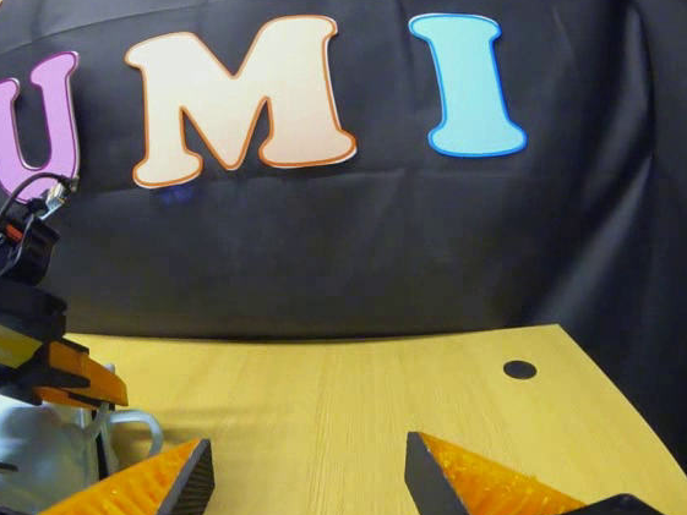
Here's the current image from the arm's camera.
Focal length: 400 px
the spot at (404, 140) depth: 24.6 inches
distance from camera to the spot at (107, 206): 24.7 inches
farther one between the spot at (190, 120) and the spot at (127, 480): The spot at (190, 120)
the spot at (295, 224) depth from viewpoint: 25.7 inches
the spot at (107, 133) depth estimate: 23.4 inches
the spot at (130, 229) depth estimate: 25.3 inches
